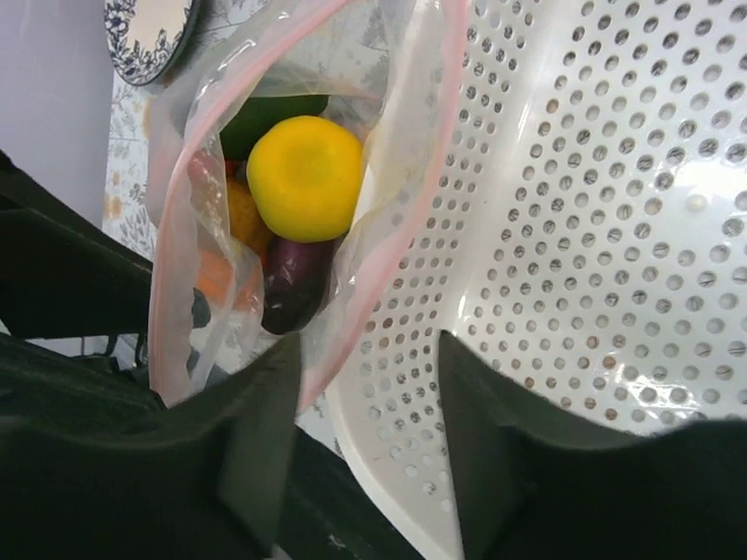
Nudging the purple eggplant sideways with fingers on its right side in the camera's view: toward the gripper or away from the gripper?
[A] toward the gripper
[B] away from the gripper

[B] away from the gripper

When listing objects in order starting from the image's left edge, does the purple eggplant come before or after the gripper?
[A] before
[B] after

[A] before

